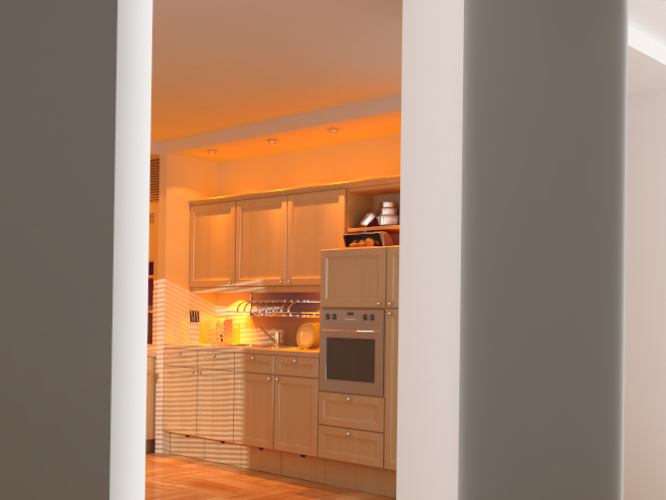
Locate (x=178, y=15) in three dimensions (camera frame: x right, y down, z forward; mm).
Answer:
(-762, -1153, 4385)

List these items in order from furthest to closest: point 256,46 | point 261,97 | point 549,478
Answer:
1. point 261,97
2. point 256,46
3. point 549,478

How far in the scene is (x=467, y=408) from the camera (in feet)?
9.60

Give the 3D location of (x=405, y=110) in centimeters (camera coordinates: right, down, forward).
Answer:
(25, -48, 311)

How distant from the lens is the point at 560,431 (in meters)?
3.41

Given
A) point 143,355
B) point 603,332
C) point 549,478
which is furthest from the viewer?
point 603,332

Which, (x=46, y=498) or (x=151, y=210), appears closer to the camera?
(x=46, y=498)

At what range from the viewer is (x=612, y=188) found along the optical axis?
12.5ft

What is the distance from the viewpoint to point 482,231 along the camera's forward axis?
3.03 meters

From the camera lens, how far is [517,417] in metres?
3.16

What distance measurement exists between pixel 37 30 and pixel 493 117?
1551mm

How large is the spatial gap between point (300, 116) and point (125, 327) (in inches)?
186

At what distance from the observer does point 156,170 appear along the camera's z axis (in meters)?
7.79

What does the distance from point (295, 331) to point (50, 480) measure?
17.0ft

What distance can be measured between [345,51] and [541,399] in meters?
2.47

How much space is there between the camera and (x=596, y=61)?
3713 millimetres

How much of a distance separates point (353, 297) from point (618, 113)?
2.69 m

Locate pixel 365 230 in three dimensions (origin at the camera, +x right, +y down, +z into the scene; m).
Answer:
(0.23, -0.14, 6.38)

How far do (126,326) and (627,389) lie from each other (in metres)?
4.17

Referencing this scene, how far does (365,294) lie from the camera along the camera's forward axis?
20.0ft

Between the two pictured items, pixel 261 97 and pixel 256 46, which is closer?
pixel 256 46

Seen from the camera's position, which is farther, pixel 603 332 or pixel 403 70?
pixel 603 332

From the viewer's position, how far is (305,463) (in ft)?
21.2
